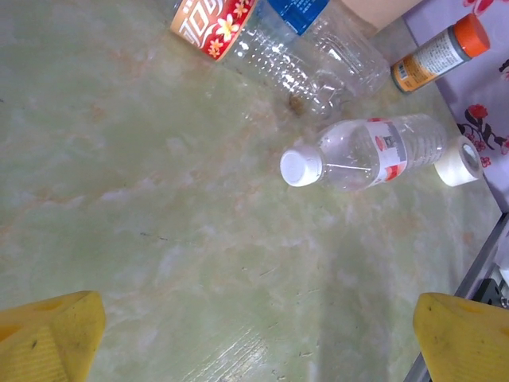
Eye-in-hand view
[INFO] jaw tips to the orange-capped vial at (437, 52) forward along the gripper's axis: 37.7 centimeters.
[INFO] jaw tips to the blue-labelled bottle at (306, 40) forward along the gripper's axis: 25.5 centimeters.
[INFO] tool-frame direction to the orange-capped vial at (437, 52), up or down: Up.
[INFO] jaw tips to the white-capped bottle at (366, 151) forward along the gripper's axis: 17.9 centimeters.
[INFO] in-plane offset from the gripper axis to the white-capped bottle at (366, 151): Right by 9.0 centimeters; down by 2.7 centimeters.
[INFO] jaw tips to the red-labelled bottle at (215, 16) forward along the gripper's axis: 19.1 centimeters.
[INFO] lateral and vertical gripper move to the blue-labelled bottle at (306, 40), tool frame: Right by 4.3 centimeters; up by 5.4 centimeters.
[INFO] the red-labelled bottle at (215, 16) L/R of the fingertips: Left.
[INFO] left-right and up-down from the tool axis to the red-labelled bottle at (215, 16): Left by 3.4 centimeters; up by 7.3 centimeters.
